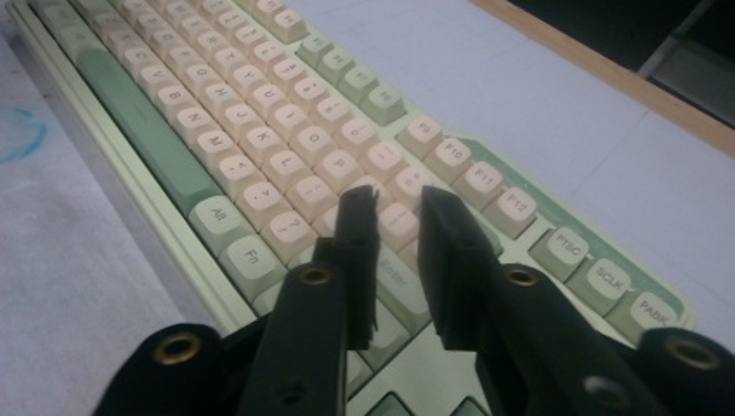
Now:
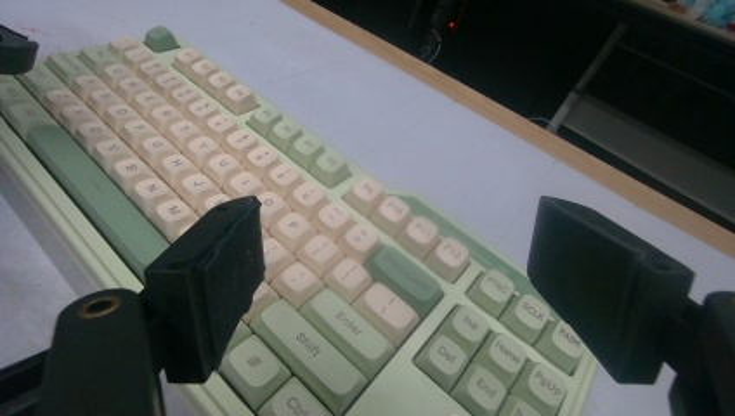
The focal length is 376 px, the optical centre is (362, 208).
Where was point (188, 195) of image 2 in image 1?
[230, 126]
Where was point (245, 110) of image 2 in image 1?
[294, 38]
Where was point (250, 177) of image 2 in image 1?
[296, 110]
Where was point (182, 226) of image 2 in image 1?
[223, 158]
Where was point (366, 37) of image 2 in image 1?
out of view
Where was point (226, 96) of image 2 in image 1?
[274, 22]
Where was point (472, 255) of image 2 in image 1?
[540, 210]
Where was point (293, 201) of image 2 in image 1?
[341, 138]
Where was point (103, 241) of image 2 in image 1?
[145, 170]
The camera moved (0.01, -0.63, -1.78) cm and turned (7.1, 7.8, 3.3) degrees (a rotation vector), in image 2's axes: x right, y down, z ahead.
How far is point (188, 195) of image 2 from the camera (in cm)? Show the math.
Same point in image 1: (230, 126)
Lens distortion: small
Corrected for the turn = (230, 126) rotated by (-7.1, -7.8, -3.3) degrees = (169, 180)
Parallax in x = 169 - 188 = -19 px
Pixels from centre = 169 - 362 = -193 px
Depth = (focal length · move right - pixels from centre · move ahead) / parallax = (376 · 0.01 - (-193) · (-1.78)) / (-19) = (3.76 - 343.54) / (-19) = -339.78 / (-19) = 17.9 cm
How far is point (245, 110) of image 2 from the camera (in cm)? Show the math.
Same point in image 1: (294, 38)
Lens distortion: small
Corrected for the turn = (294, 38) rotated by (-7.1, -7.8, -3.3) degrees = (236, 92)
Parallax in y = 92 - 110 = -18 px
Pixels from centre = 92 - 208 = -116 px
Depth = (focal length · move down - pixels from centre · move ahead) / parallax = (376 · (-0.63) - (-116) · (-1.78)) / (-18) = (-236.88 - 206.48) / (-18) = -443.36 / (-18) = 24.6 cm
